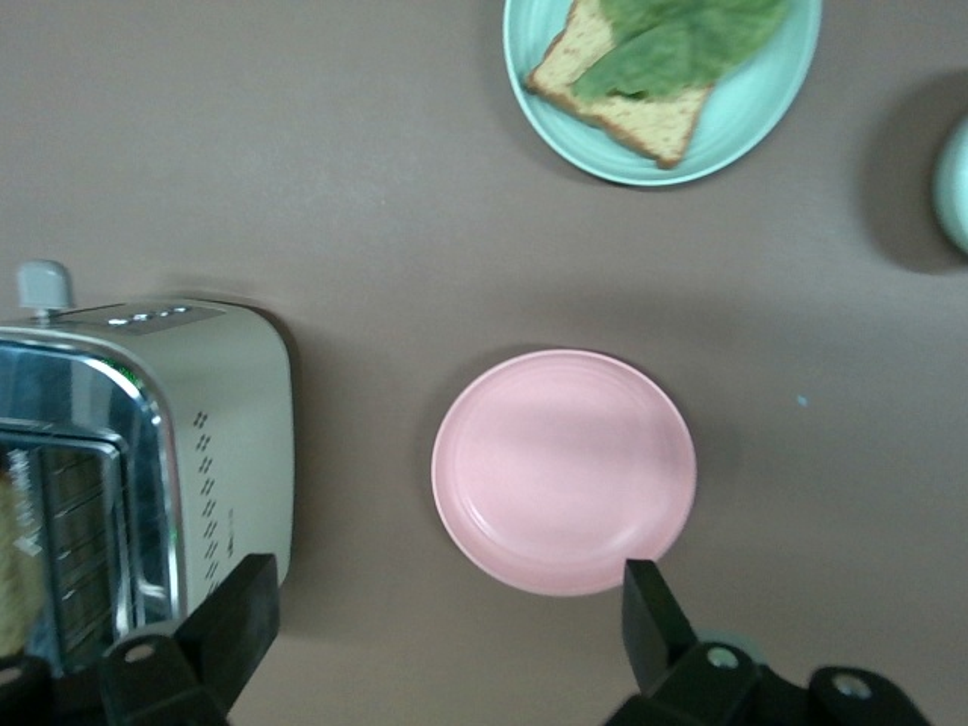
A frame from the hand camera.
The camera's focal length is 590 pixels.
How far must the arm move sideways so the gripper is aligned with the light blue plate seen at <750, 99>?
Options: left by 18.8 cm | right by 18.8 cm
right by 18.8 cm
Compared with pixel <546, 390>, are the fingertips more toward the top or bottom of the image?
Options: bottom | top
bottom
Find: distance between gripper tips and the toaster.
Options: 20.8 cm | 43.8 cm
20.8 cm
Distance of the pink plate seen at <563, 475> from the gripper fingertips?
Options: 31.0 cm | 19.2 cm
31.0 cm
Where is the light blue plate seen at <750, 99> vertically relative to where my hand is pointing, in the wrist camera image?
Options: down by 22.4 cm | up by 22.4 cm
up by 22.4 cm
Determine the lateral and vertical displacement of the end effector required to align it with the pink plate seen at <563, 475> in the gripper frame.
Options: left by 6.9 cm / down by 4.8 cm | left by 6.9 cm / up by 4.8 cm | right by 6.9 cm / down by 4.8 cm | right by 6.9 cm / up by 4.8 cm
right by 6.9 cm / down by 4.8 cm
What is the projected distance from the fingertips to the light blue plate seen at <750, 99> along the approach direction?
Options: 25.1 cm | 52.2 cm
25.1 cm
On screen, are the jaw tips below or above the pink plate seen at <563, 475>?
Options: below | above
below
